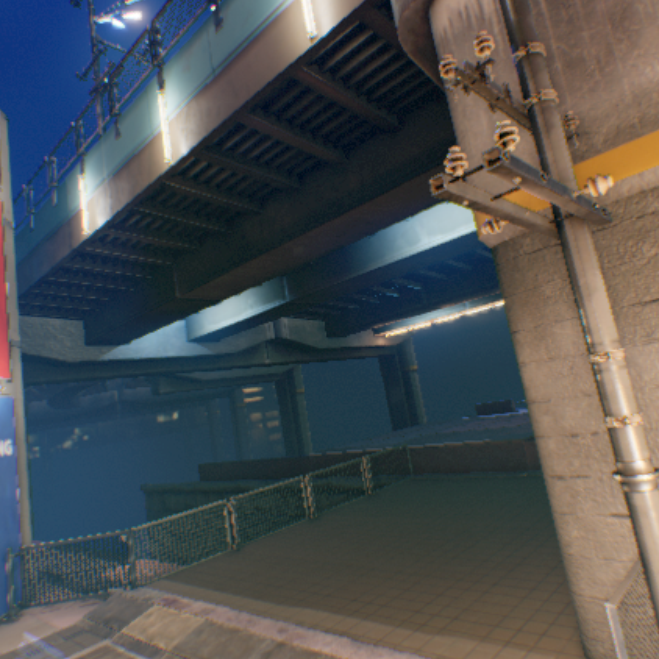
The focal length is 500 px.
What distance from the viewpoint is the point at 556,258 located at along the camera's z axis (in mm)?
5202

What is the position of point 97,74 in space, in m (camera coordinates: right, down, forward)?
(-7.72, -8.55, 16.55)

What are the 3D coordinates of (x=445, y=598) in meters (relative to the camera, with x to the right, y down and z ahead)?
(1.66, 3.80, 7.20)

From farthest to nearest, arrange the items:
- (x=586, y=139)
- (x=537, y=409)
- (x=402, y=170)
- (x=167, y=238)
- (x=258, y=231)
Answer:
(x=167, y=238) > (x=258, y=231) > (x=402, y=170) > (x=537, y=409) > (x=586, y=139)

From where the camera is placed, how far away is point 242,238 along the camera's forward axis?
15791 mm

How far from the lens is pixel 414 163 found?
11.3 m

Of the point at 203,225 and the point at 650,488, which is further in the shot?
the point at 203,225

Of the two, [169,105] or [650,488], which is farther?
[169,105]

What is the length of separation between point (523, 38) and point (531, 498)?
35.1ft

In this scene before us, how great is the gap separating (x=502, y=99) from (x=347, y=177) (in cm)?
964

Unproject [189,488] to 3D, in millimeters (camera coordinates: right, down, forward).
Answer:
(-7354, 8316, 26938)

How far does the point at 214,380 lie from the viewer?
47.6 m

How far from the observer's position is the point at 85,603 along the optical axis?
1053 centimetres

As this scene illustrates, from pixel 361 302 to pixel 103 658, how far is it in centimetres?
2725

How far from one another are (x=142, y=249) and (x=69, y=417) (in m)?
55.0

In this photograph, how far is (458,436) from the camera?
27464 millimetres

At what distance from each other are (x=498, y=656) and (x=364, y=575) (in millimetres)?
3495

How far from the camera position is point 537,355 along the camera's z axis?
5.37 meters

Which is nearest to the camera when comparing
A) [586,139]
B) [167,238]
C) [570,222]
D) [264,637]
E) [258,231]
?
[570,222]

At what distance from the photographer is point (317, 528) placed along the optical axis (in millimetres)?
12549

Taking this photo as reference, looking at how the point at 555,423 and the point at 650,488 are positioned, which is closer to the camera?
the point at 650,488

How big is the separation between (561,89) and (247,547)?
438 inches

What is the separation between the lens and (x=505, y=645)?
5698 millimetres
